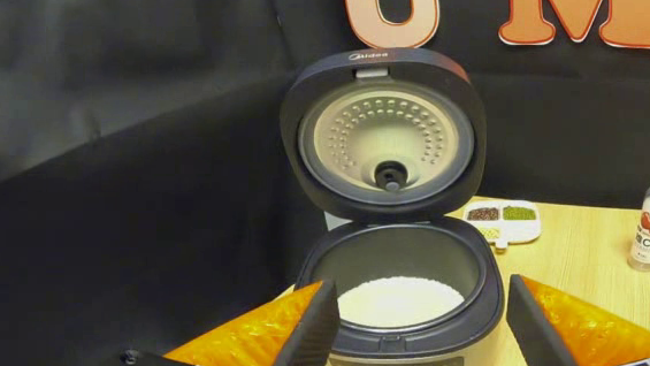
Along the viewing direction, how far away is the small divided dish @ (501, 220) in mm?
667 mm

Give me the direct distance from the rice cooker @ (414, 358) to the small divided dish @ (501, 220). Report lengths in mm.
474 mm

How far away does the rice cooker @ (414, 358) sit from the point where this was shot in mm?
290 mm

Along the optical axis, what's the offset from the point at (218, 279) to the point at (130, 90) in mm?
-275 mm

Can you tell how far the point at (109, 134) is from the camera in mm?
685 mm

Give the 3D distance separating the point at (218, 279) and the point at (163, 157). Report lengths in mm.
418 mm

